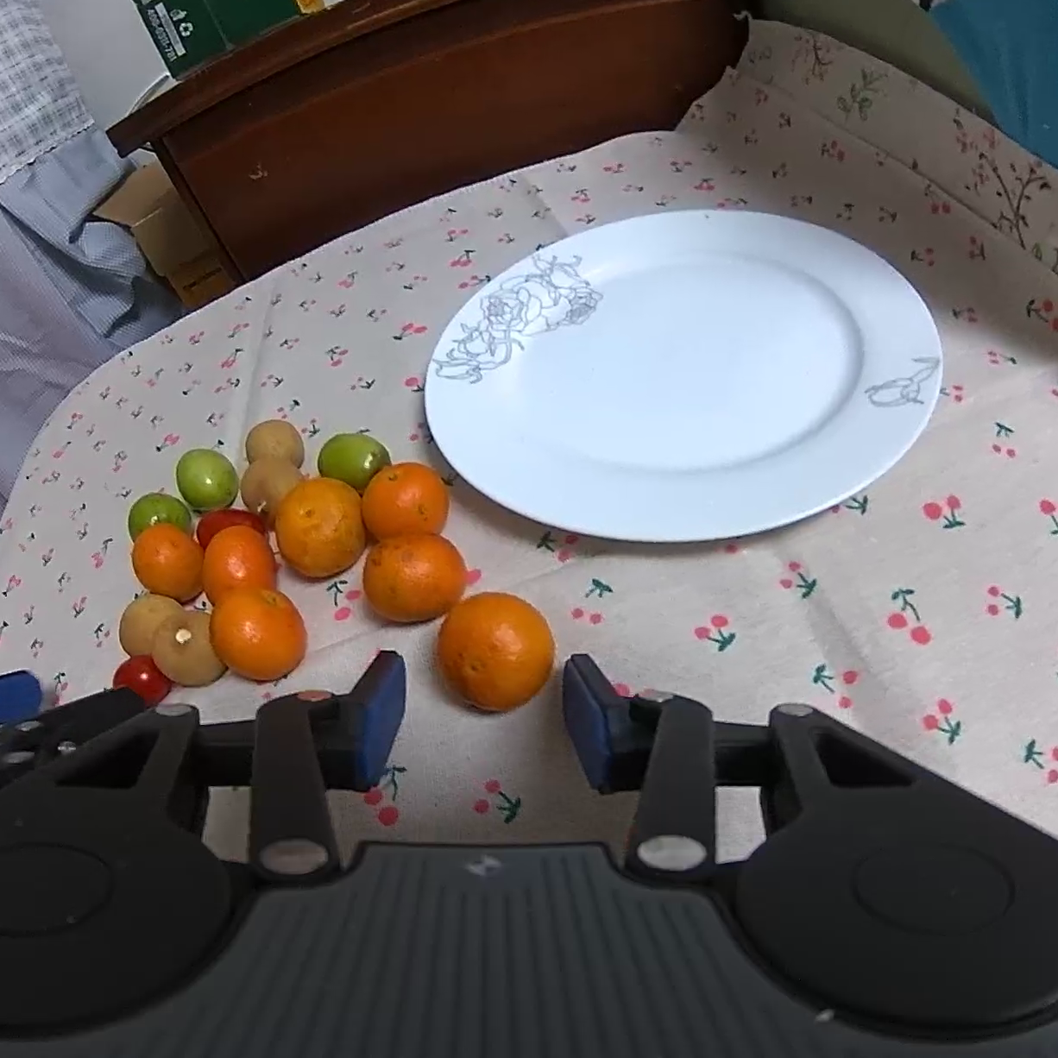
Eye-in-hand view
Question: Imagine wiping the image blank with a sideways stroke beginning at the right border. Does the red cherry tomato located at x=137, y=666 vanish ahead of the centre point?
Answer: No.

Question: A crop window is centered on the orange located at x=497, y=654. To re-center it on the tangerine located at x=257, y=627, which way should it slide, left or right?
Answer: Left.

